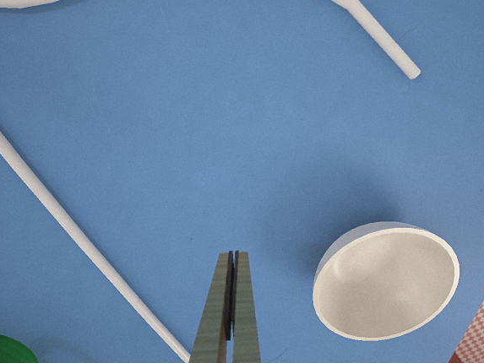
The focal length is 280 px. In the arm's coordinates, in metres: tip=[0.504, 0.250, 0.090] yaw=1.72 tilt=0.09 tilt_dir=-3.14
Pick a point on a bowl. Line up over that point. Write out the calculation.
Bowl: at (383, 280)
Going straight down, the gripper lands at: (237, 200)
Error right in the image ≈ 0.103 m
Error up in the image ≈ -0.070 m
Image right, in the arm's axes = (cos(yaw), sin(yaw)) = (cos(1.72), sin(1.72)) = (-0.149, 0.989)
Image up, in the arm's axes = (-sin(yaw), cos(yaw)) = (-0.989, -0.149)
Move = error right × image right + error up × image up = 0.103 × (-0.149, 0.989) + (-0.070) × (-0.989, -0.149) = (0.054, 0.112) m
New position = tip + move = (0.504, 0.250) + (0.054, 0.112) = (0.558, 0.362) m
Distance to move = √(0.054² + 0.112²) = 0.124 m
Lined up before the move (within 0.02 m)? 0.124 ≥ 0.02, so no
